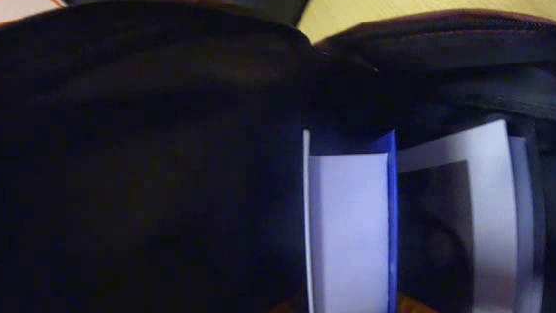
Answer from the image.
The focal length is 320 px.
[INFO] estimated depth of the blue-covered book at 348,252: 115mm.
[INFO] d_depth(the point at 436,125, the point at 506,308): 66mm.
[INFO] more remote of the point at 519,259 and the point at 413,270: The point at 413,270.
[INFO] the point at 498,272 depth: 121mm.
